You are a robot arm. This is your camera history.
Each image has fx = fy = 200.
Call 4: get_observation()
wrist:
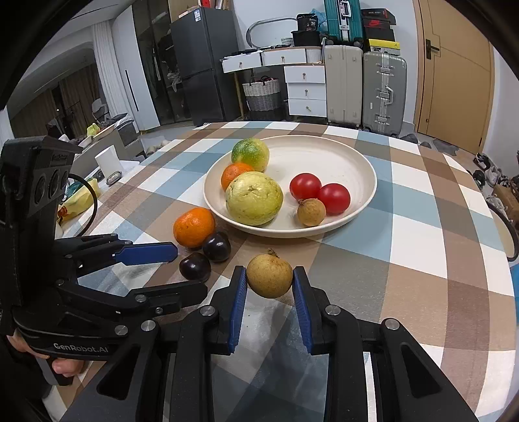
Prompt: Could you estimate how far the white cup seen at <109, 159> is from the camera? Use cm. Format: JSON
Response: {"answer_cm": 53.7}

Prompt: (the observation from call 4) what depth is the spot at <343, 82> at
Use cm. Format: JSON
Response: {"answer_cm": 117.9}

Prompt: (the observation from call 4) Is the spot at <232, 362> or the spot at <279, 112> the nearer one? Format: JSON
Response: {"answer": "spot at <232, 362>"}

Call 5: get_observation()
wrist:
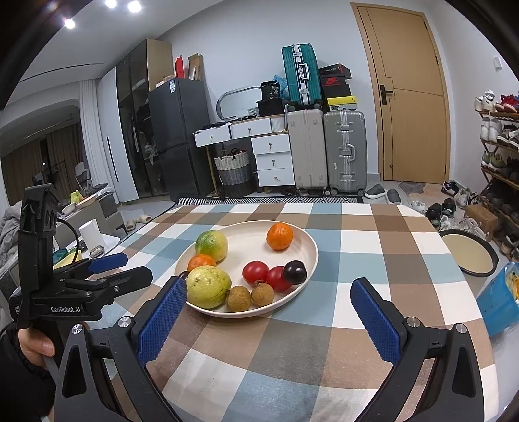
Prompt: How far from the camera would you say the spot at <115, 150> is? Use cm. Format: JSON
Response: {"answer_cm": 229.4}

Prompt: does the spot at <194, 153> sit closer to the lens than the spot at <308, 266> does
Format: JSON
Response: {"answer": false}

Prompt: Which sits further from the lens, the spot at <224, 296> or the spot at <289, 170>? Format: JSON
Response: {"answer": "spot at <289, 170>"}

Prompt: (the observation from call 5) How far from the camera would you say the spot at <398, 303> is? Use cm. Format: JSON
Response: {"answer_cm": 17.3}

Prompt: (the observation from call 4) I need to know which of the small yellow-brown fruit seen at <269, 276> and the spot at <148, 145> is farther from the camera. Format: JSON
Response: {"answer": "spot at <148, 145>"}

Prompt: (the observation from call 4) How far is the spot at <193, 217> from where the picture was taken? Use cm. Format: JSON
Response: {"answer_cm": 16.8}

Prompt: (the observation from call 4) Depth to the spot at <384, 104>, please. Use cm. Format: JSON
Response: {"answer_cm": 111.5}

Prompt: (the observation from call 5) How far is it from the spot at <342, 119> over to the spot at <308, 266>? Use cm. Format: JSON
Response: {"answer_cm": 148.5}

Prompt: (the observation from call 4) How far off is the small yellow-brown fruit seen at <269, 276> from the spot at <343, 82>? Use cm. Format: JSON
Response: {"answer_cm": 166.0}

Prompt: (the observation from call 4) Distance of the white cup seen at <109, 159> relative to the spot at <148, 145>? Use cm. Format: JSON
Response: {"answer_cm": 191.2}

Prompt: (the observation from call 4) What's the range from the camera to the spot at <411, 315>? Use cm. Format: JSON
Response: {"answer_cm": 11.1}

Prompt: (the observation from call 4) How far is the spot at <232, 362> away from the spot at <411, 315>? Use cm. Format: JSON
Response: {"answer_cm": 13.6}

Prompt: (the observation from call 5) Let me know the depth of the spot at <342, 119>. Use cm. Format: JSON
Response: {"answer_cm": 132.6}

